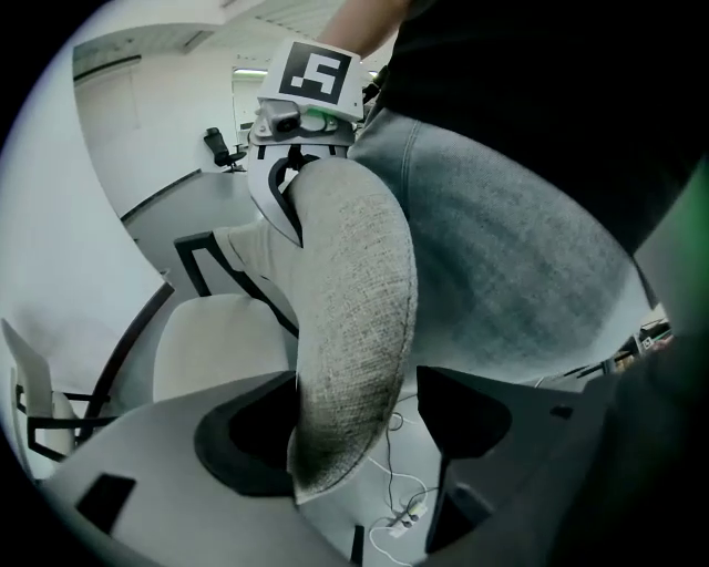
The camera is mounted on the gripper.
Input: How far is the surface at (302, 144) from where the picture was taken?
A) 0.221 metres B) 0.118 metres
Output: B) 0.118 metres
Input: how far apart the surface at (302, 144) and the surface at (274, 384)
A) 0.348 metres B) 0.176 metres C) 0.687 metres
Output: B) 0.176 metres
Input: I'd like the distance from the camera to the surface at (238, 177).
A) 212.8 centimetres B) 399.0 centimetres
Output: A) 212.8 centimetres
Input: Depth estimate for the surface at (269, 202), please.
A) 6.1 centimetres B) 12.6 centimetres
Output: B) 12.6 centimetres
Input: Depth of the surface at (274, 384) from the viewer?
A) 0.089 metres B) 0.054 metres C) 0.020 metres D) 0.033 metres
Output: B) 0.054 metres
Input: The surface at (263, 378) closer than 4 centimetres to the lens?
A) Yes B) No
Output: B) No
